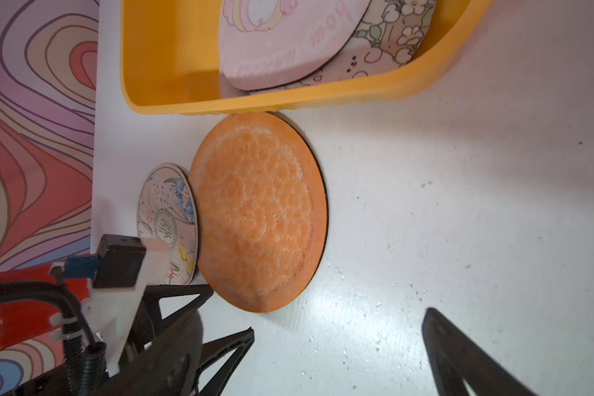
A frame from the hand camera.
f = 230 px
1. Would the right arm have the shorter reach to the shallow yellow-orange plastic storage box seen at x=170, y=19, if arms stood at the photo's left and right edges?
No
2. Which side of centre, left or right, is the only one the part of the shallow yellow-orange plastic storage box seen at x=170, y=19 is present in?
Left
